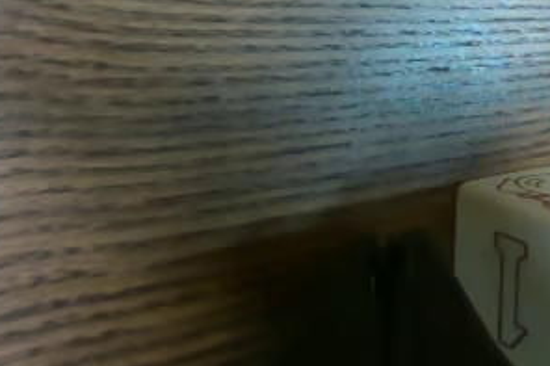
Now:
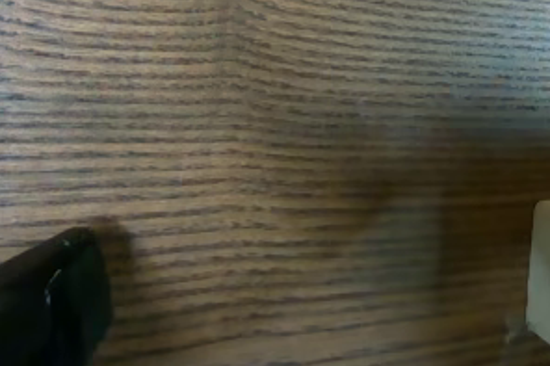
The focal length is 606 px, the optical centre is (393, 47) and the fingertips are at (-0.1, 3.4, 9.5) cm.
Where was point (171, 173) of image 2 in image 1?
out of view
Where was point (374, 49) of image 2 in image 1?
[233, 4]
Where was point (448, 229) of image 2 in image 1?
[352, 234]
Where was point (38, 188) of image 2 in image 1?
out of view
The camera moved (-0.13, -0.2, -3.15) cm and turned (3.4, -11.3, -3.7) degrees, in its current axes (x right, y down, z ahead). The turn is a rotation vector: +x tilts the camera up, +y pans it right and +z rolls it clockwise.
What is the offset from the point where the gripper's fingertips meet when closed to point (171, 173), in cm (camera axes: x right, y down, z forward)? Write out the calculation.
Same point in image 1: out of view, so can't triangulate
Estimated depth ≈ 10.3 cm
Right of the camera = (x − centre x) × depth ÷ focal length = (171 − 393) × 10.3 ÷ 606 = -3.8 cm
Down from the camera = (y − centre y) × depth ÷ focal length = (173 − 47) × 10.3 ÷ 606 = 2.1 cm
Offset = (right, down, depth) − fingertips = (-3.8, 2.1, 10.3) − (-0.1, 3.4, 9.5) = (-3.7, -1.3, 0.8) cm
Between the fingers? maybe
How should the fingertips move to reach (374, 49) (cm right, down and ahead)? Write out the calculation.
Same point in image 1: (233, 4)
Lens distortion: small
With the camera's turn undone = (233, 4) rotated by (-3.4, 11.3, 3.7) degrees = (358, 35)
Disparity in x = 358 − 374 = -16 px
Pixels from centre = 358 − 393 = -35 px
Depth = (focal length × move right − pixels from centre × move ahead) ÷ disparity = (606 × (-0.13) − (-35) × (-3.15)) ÷ (-16) = (-78.78 − 110.25) ÷ (-16) = -189.03 ÷ (-16) = 11.8 cm
Right of the camera = (x − centre x) × depth ÷ focal length = (374 − 393) × 11.8 ÷ 606 = -0.4 cm
Down from the camera = (y − centre y) × depth ÷ focal length = (49 − 47) × 11.8 ÷ 606 = 0.0 cm
Offset = (right, down, depth) − fingertips = (-0.4, 0.0, 11.8) − (-0.1, 3.4, 9.5) = (-0.3, -3.4, 2.3) cm
Between the fingers? no
